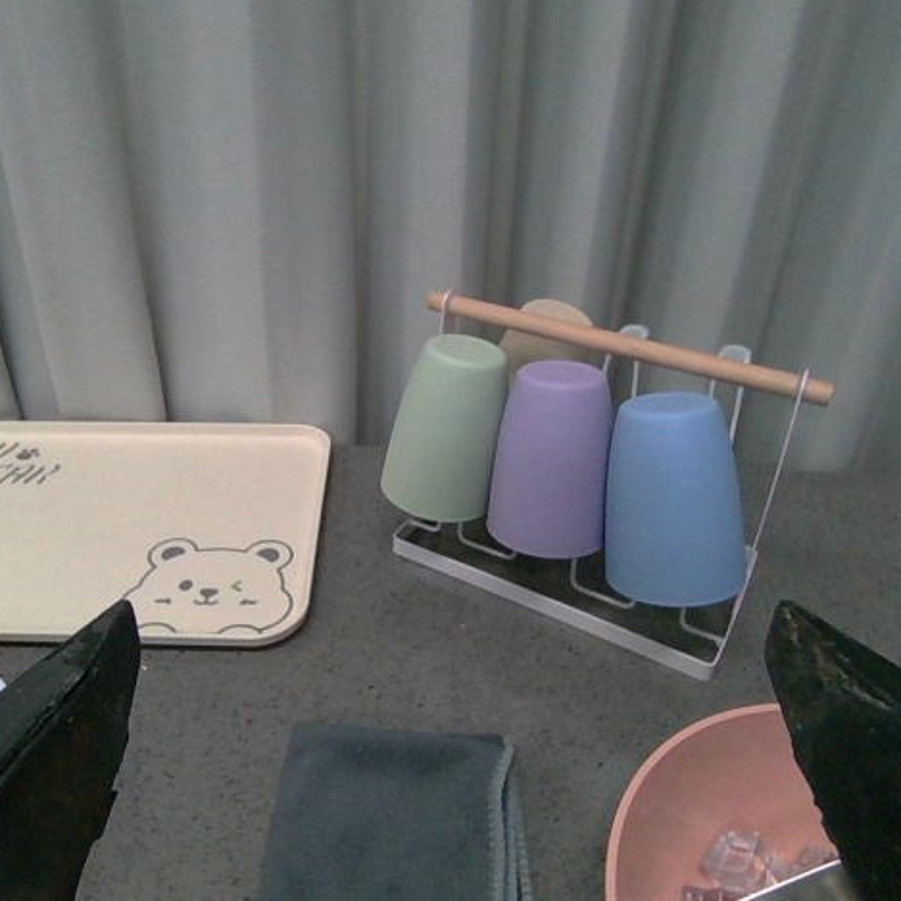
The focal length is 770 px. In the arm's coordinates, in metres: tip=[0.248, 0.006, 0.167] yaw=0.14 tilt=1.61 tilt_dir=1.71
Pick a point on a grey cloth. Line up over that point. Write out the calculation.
Grey cloth: pixel (394, 807)
Spot straight below the gripper: below the picture
Error right in the picture ≈ -0.004 m
Error up in the picture ≈ 0.172 m
Picture right, in the arm's axes = (cos(yaw), sin(yaw)) = (cos(0.14), sin(0.14)) = (0.990, 0.140)
Picture up, in the arm's axes = (-sin(yaw), cos(yaw)) = (-0.140, 0.990)
Move = error right × picture right + error up × picture up = -0.004 × (0.990, 0.140) + 0.172 × (-0.140, 0.990) = (-0.028, 0.170) m
New position = tip + move = (0.248, 0.006) + (-0.028, 0.170) = (0.220, 0.176) m
Distance to move = √((-0.028)² + 0.170²) = 0.172 m
Already lined up (within 0.02 m)? 0.172 ≥ 0.02, so no
